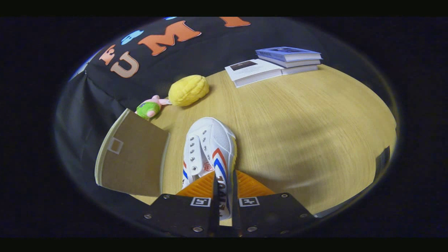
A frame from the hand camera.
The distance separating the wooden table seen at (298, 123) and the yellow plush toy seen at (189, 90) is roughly 249 mm.
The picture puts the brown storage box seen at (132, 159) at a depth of 156 mm.
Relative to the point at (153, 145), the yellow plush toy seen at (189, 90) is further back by 48 mm.
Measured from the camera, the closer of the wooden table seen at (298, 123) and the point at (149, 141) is the wooden table seen at (298, 123).
